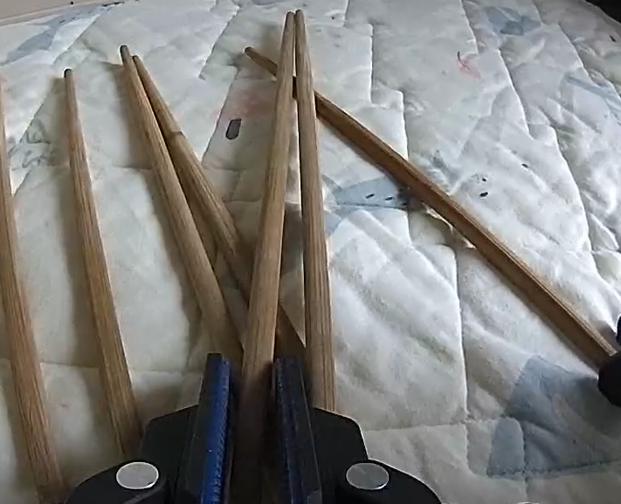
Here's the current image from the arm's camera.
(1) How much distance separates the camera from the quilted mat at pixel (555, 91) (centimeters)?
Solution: 25.9 cm
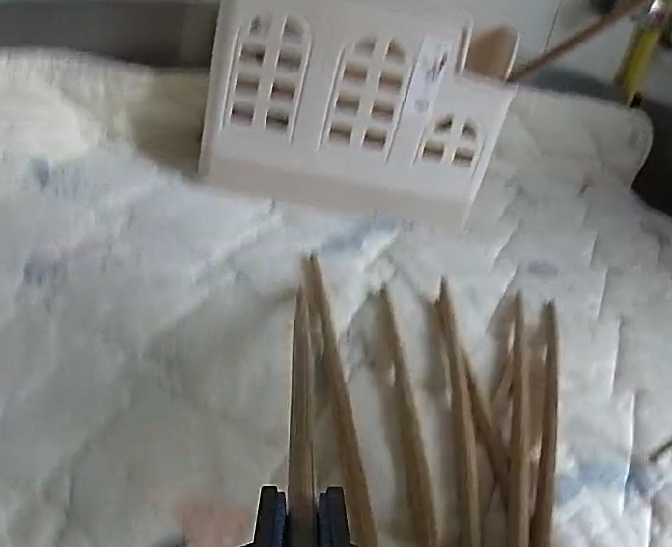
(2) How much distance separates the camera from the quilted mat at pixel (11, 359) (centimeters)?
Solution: 21.4 cm
